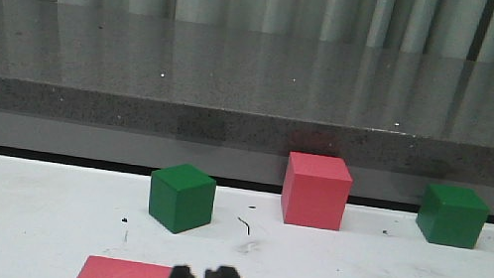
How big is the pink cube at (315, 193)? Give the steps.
True span ≈ 7.9 cm
Opposite edges: (311, 226), (321, 156)
Apparent span = √((321 - 311)² + (226 - 156)²) = 71 px
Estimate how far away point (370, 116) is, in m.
0.584
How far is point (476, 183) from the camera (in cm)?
55.6
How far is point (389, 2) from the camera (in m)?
1.076
